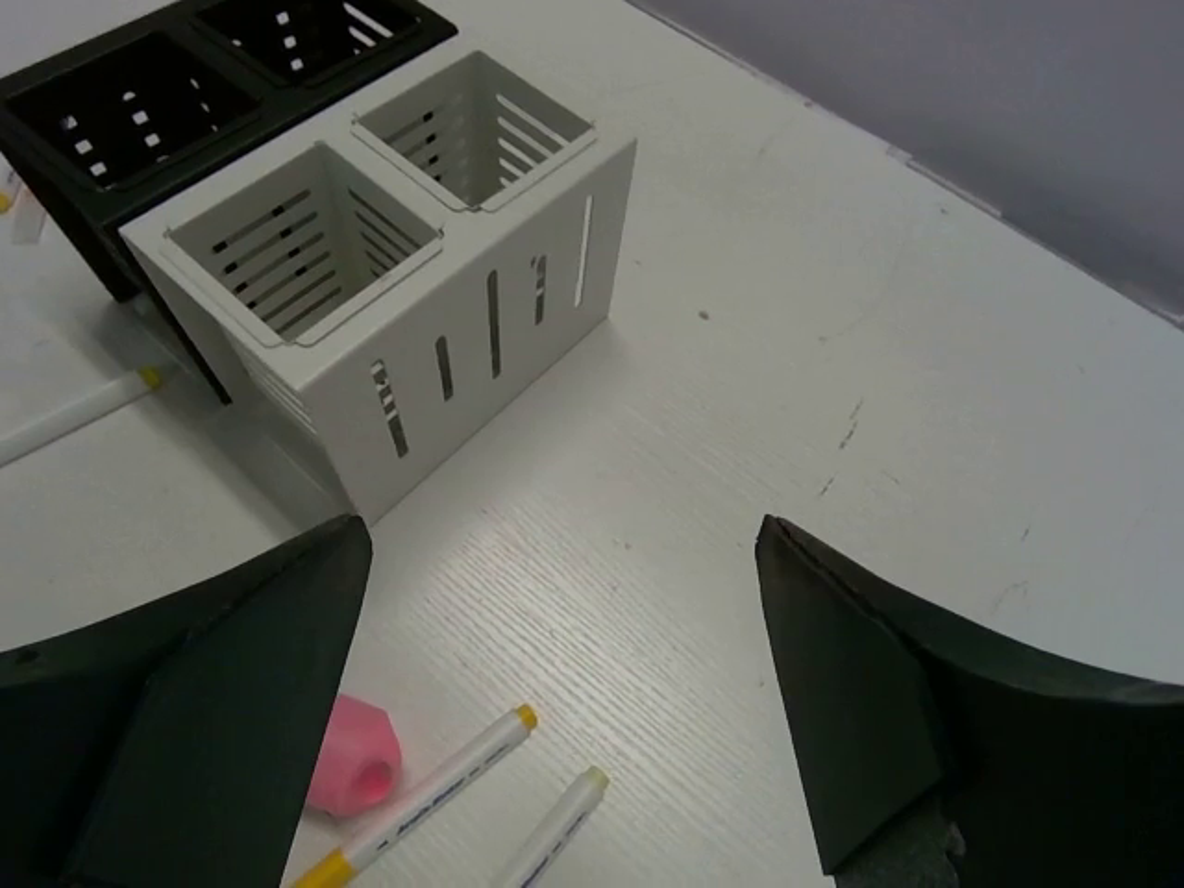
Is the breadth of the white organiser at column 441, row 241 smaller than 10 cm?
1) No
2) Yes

1)

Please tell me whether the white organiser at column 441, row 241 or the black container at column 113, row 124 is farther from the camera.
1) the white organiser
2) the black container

2)

